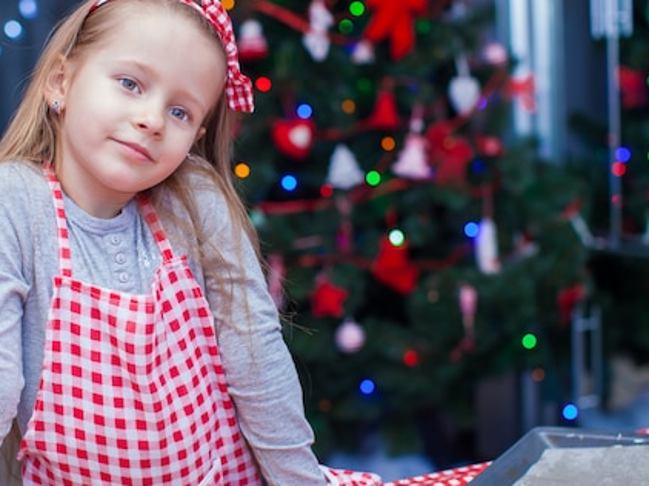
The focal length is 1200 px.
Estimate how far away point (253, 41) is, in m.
3.03
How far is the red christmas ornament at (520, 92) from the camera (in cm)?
320.7
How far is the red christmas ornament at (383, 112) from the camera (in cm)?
311.3
